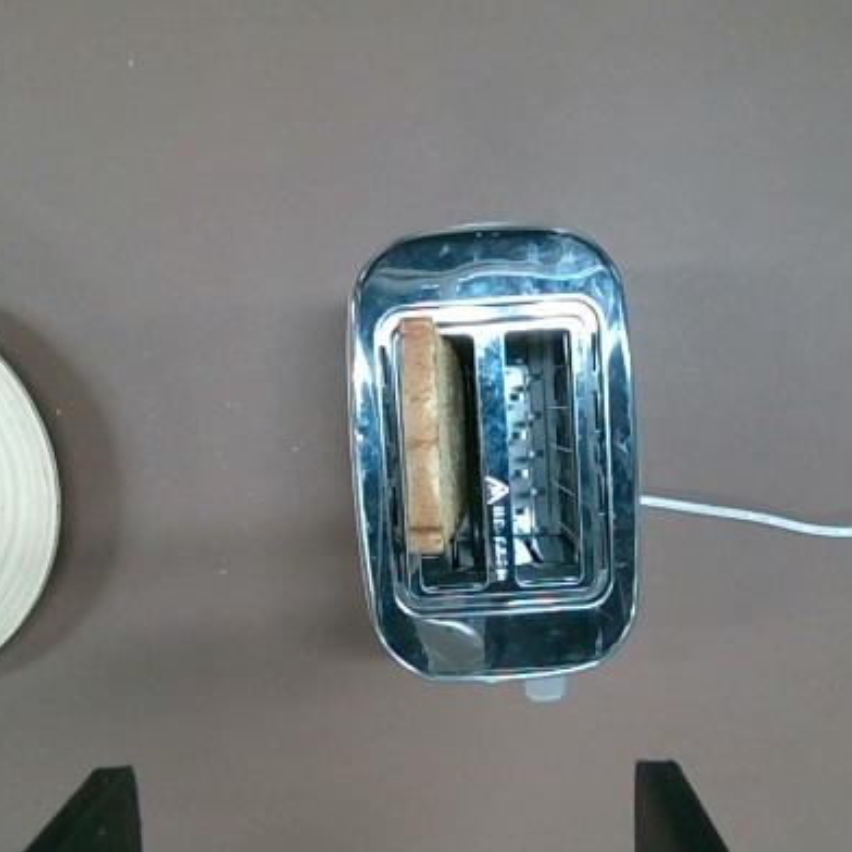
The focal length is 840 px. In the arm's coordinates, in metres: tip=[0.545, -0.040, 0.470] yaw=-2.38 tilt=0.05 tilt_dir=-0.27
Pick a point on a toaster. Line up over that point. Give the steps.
Toaster: pixel (490, 361)
Spot straight below the gripper: (430, 556)
Offset right in the image ~ 0.032 m
Offset up in the image ~ 0.098 m
Image right, in the arm's axes = (cos(yaw), sin(yaw)) = (cos(-2.38), sin(-2.38)) = (-0.724, -0.690)
Image up, in the arm's axes = (-sin(yaw), cos(yaw)) = (0.690, -0.724)
Move = offset right * image right + offset up * image up = 0.032 * (-0.724, -0.690) + 0.098 * (0.690, -0.724) = (0.044, -0.093) m
Goal = tip + move = (0.545, -0.040) + (0.044, -0.093) = (0.589, -0.133) m
Distance to move = sqrt(0.044**2 + (-0.093)**2) = 0.103 m
Already lined up (within 0.02 m)? 0.103 >= 0.02, so no
